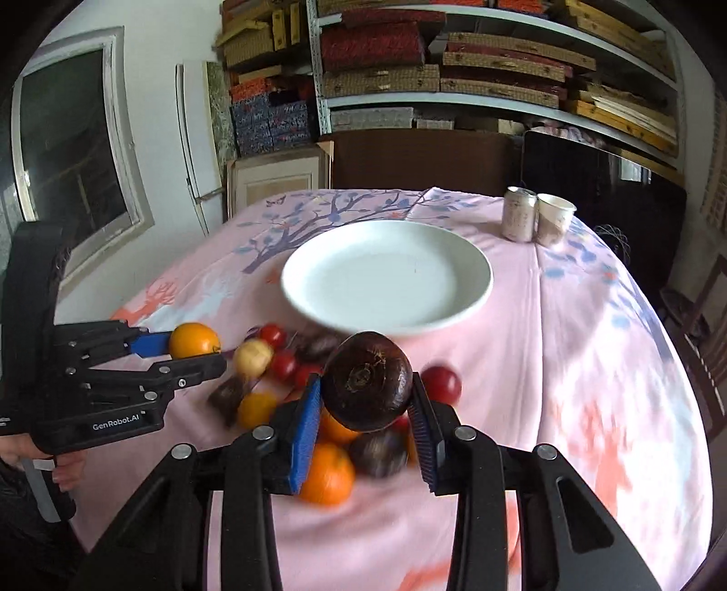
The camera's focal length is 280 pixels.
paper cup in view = YES
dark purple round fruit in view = YES
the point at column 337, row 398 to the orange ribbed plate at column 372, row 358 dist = orange ribbed plate not found
